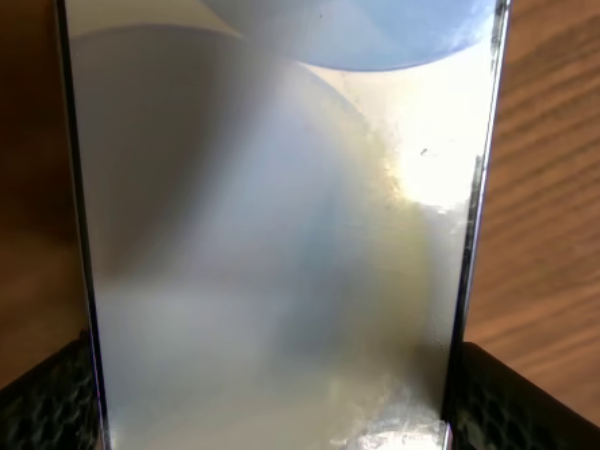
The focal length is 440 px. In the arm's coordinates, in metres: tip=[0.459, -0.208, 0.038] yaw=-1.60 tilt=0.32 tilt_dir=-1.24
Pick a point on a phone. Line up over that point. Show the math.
Phone: at (283, 84)
Where the gripper would land: (272, 363)
Gap right in the picture ≈ 0.000 m
Gap up in the picture ≈ 0.059 m
Picture right, in the arm's axes = (cos(yaw), sin(yaw)) = (cos(-1.60), sin(-1.60)) = (-0.029, -1.000)
Picture up, in the arm's axes = (-sin(yaw), cos(yaw)) = (1.000, -0.029)
Move = gap right × picture right + gap up × picture up = 0.000 × (-0.029, -1.000) + 0.059 × (1.000, -0.029) = (0.059, -0.002) m
New position = tip + move = (0.459, -0.208) + (0.059, -0.002) = (0.518, -0.210) m
Distance to move = √(0.059² + (-0.002)²) = 0.059 m
Lined up before the move (within 0.02 m)? 0.059 ≥ 0.02, so no
